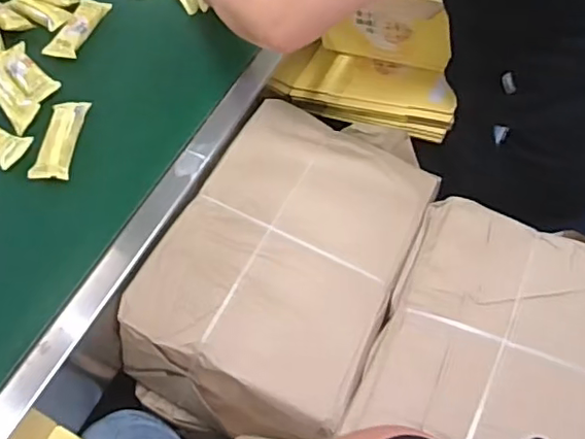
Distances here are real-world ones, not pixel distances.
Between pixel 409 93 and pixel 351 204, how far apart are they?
0.23m

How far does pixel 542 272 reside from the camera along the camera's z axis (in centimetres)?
72.0

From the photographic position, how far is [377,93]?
90.7 centimetres

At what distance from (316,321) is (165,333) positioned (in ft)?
0.56

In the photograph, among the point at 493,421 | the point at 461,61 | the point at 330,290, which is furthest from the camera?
the point at 461,61

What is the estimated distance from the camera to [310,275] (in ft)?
2.37

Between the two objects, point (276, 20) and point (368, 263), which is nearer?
point (276, 20)

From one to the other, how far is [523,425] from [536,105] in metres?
0.37

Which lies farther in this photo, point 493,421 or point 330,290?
point 330,290

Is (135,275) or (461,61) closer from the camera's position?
(135,275)

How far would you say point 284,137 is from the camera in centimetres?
79.7

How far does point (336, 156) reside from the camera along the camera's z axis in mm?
788

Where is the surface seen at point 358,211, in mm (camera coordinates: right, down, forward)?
(81, -11, 760)

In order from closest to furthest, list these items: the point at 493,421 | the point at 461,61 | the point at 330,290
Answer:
the point at 493,421 → the point at 330,290 → the point at 461,61

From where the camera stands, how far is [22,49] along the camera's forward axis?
861 mm

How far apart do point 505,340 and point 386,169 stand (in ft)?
0.81

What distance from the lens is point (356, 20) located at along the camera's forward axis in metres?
0.89

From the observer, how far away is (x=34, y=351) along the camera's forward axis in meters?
0.64

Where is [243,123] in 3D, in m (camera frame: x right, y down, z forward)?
(-0.067, -0.131, 0.810)

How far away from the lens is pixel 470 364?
659mm

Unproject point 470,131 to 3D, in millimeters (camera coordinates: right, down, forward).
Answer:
(238, -120, 826)

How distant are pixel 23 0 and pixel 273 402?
0.73 meters

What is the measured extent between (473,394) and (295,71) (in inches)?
21.47
